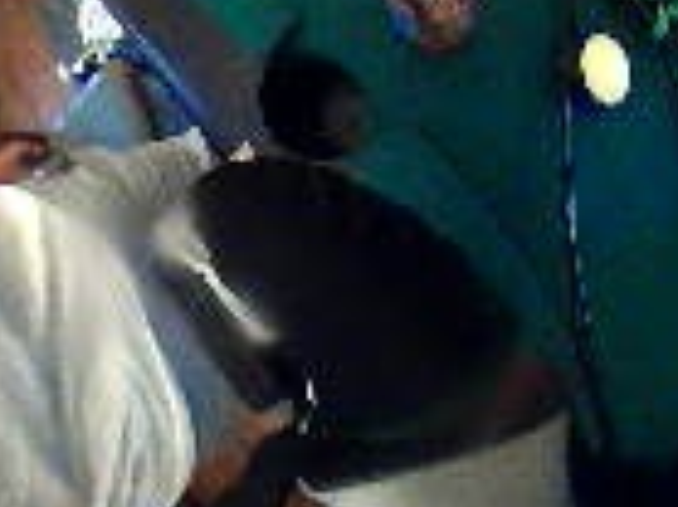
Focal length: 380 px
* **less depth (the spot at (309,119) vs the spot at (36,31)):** the spot at (309,119)
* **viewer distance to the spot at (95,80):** 70.7 centimetres
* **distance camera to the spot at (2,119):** 143.2 centimetres
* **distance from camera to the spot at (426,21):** 21.2 centimetres
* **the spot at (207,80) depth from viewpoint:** 32.5 centimetres
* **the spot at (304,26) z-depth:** 31.7 centimetres
